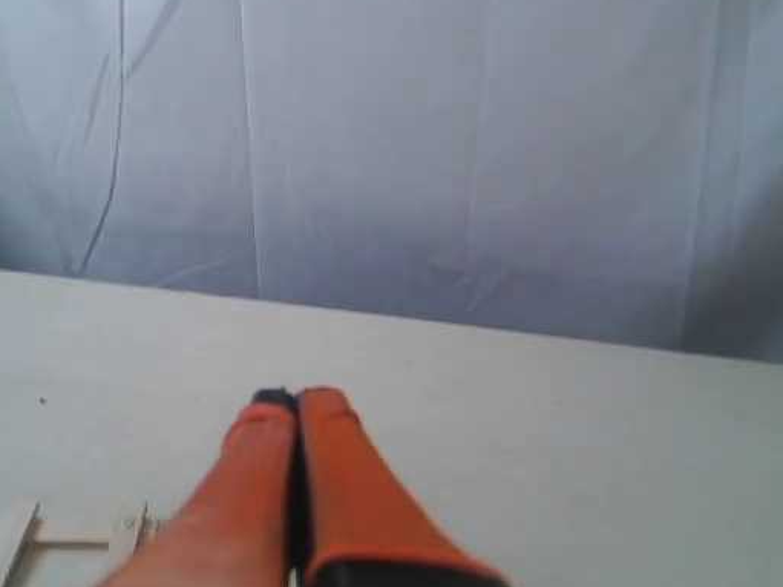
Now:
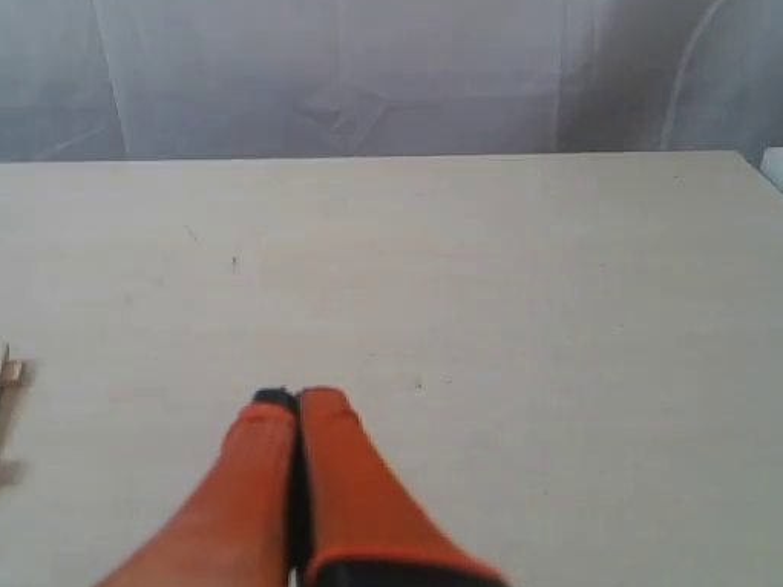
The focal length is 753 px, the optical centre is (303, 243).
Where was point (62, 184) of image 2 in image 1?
[201, 321]
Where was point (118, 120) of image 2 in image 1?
[255, 251]
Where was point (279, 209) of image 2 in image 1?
[398, 380]
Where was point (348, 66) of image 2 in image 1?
[477, 233]
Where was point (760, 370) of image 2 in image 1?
out of view
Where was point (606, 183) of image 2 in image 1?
[729, 400]
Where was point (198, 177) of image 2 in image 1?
[324, 330]
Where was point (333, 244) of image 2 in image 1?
[447, 431]
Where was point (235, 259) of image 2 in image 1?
hidden
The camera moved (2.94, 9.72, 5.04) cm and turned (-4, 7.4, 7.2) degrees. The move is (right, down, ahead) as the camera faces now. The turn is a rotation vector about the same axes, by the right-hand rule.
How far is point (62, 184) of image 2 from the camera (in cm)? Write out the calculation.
In image 1: (201, 321)
Lens distortion: small
Corrected for the turn = (201, 321) rotated by (4, -7.4, -7.2) degrees = (108, 288)
Parallax in y = 288 - 184 = 104 px
Pixels from centre = 288 - 243 = 45 px
Depth = (focal length * move down - pixels from centre * move ahead) / parallax = (753 * 9.72 - 45 * 5.04) / 104 = (7319.16 - 226.8) / 104 = 7092.36 / 104 = 68.2 cm
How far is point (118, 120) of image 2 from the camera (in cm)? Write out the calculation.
In image 1: (255, 251)
Lens distortion: small
Corrected for the turn = (255, 251) rotated by (4, -7.4, -7.2) degrees = (154, 210)
Parallax in y = 210 - 120 = 90 px
Pixels from centre = 210 - 243 = -33 px
Depth = (focal length * move down - pixels from centre * move ahead) / parallax = (753 * 9.72 - (-33) * 5.04) / 90 = (7319.16 - (-166.32)) / 90 = 7485.48 / 90 = 83.2 cm
